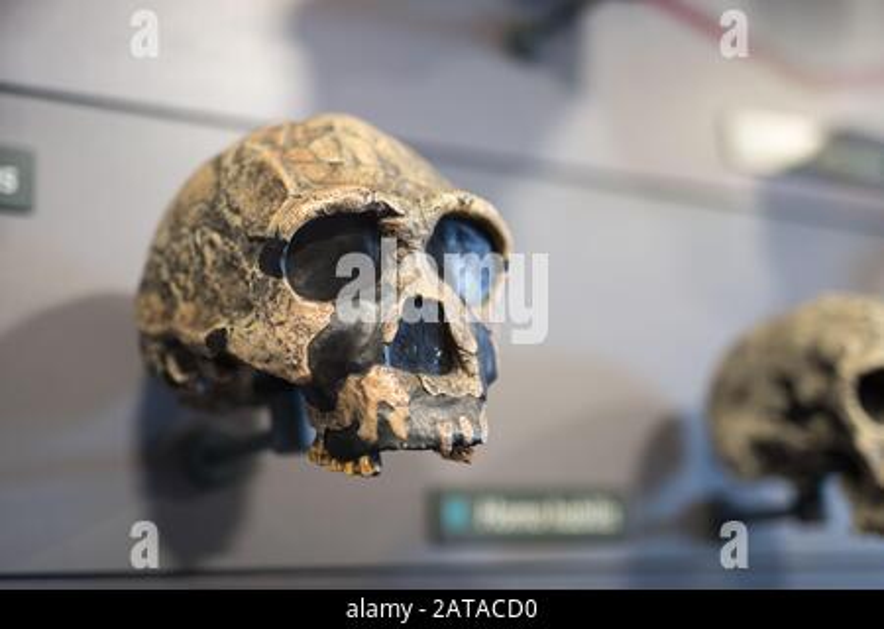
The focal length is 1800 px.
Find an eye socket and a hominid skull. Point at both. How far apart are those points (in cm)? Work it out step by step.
Eye socket: pixel (329, 250), depth ≈ 66.0 cm
Hominid skull: pixel (291, 287), depth ≈ 65.3 cm
Offset across the image ≈ 1.9 cm
Depth offset = 66.0 - 65.3 = 0.7 cm
Straight-line distance = sqrt(offset across the image^2 + depth offset^2) = sqrt(1.9^2 + 0.7^2) = 2.0 cm
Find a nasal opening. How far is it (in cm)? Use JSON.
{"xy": [421, 341], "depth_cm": 64.6}
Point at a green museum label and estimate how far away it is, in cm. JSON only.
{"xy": [527, 515], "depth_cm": 86.3}
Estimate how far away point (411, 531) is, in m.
0.83
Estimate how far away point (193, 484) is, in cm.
78.1
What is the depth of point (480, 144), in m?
0.88
